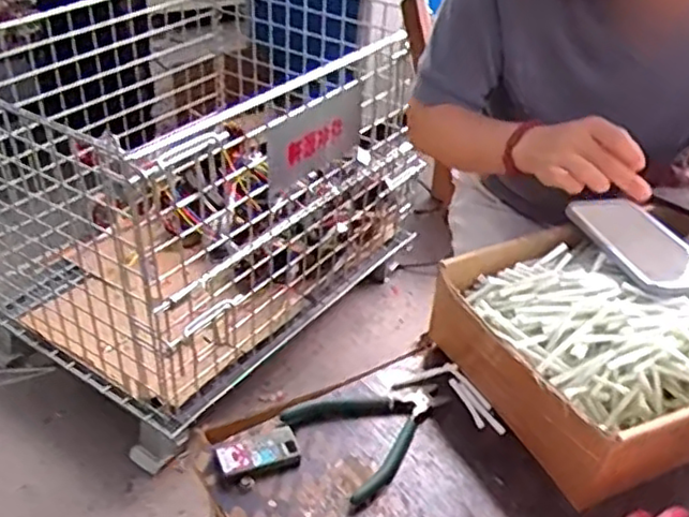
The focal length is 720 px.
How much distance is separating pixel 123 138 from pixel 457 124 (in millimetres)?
935

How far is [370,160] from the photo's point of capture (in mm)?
1410

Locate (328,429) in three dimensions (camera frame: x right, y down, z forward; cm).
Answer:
(-1.4, 15.2, 62.8)

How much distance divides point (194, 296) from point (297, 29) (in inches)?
28.77

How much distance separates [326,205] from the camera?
1335mm

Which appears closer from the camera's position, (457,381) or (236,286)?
(457,381)

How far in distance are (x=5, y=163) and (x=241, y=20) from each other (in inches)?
27.73

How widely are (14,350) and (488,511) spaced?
125.5 cm

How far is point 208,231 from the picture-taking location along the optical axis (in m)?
1.094

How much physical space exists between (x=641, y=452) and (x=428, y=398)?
0.185 meters

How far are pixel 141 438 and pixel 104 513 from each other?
147 millimetres

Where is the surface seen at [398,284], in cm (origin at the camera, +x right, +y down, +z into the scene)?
(12.8, 6.4, 171.7)

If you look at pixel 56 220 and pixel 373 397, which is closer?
pixel 373 397

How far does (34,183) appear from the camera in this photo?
1.360 m

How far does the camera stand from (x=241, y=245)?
3.859 ft

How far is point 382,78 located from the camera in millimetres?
1314

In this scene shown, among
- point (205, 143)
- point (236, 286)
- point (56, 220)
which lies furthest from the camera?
point (56, 220)

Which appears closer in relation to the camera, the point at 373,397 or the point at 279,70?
the point at 373,397

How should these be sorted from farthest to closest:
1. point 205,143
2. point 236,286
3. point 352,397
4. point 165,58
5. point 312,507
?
1. point 165,58
2. point 236,286
3. point 205,143
4. point 352,397
5. point 312,507

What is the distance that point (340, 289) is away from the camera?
1.531 m

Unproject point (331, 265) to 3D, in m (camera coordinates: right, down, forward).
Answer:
(-0.026, 0.015, 1.458)

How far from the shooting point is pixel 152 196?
3.125 ft

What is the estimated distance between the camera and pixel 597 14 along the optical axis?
80.6 centimetres
